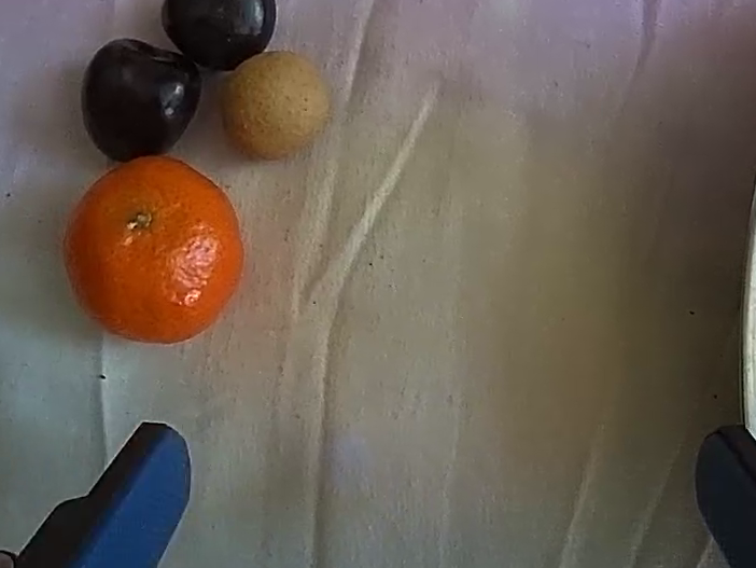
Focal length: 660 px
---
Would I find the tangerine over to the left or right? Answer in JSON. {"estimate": "left"}
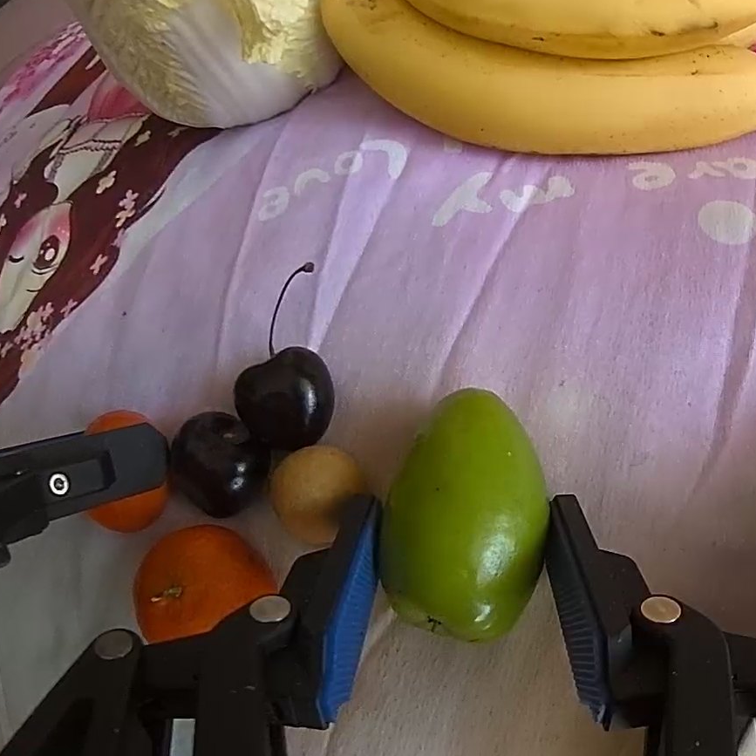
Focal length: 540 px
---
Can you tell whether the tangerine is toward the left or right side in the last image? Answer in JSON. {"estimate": "left"}
